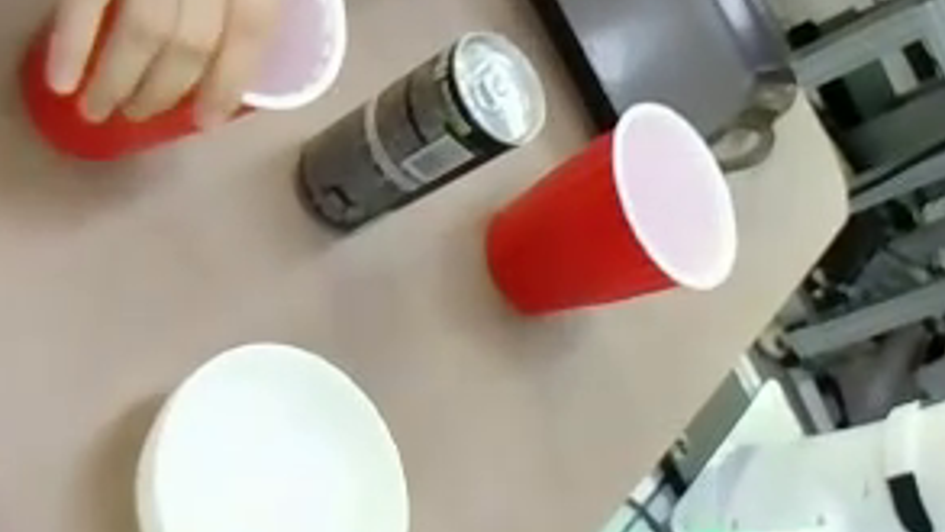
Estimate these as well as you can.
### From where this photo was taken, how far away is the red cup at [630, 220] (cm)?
~54.1 centimeters

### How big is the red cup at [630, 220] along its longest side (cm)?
~12.6 centimeters

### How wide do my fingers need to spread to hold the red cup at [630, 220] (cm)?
~7.8 centimeters

